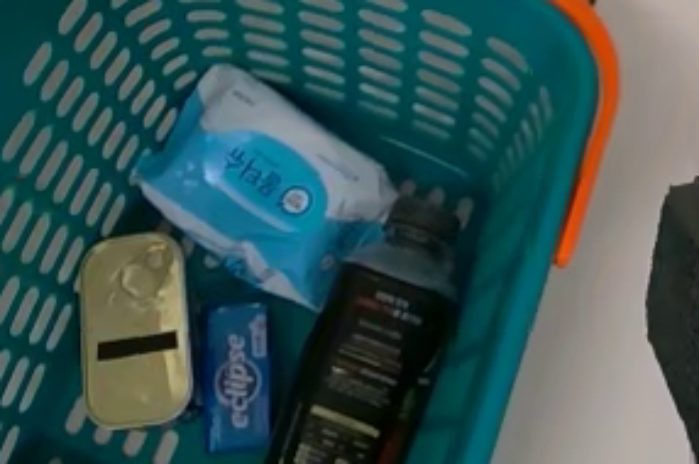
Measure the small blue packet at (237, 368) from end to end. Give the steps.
Physical size ≈ 7.7 cm
Edges: (237, 304), (237, 450)
Size in the image = 450 - 304 = 146 px
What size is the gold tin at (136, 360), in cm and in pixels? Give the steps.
Physical size ≈ 10.2 cm
Edges: (129, 234), (140, 429)
Size in the image = √((140 - 129)² + (429 - 234)²) = 195 px
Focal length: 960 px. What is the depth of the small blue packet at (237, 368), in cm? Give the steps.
Depth = focal length · physical size / size in the image = 960 · 7.7 / 146 = 50.6 cm
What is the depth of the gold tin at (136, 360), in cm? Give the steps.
Depth = focal length · physical size / size in the image = 960 · 10.2 / 195 = 50.2 cm
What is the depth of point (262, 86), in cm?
55.5
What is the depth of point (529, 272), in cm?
34.8
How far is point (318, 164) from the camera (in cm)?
53.4
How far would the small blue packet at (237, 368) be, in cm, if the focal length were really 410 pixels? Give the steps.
Depth = focal length · physical size / size in the image = 410 · 7.7 / 146 = 21.6 cm
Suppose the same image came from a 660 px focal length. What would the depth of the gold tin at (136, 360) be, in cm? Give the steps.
Depth = focal length · physical size / size in the image = 660 · 10.2 / 195 = 34.5 cm
